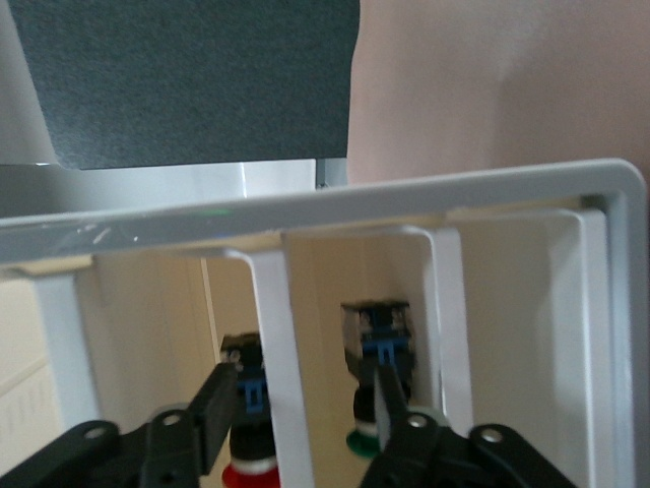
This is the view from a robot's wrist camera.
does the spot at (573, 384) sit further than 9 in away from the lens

no

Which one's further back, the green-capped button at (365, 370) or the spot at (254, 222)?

the green-capped button at (365, 370)

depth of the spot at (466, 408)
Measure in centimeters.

around 15.8 cm

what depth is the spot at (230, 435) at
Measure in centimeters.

around 20.8 cm

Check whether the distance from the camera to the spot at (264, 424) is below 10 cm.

no

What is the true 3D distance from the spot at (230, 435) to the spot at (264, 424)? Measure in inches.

around 0.8 in

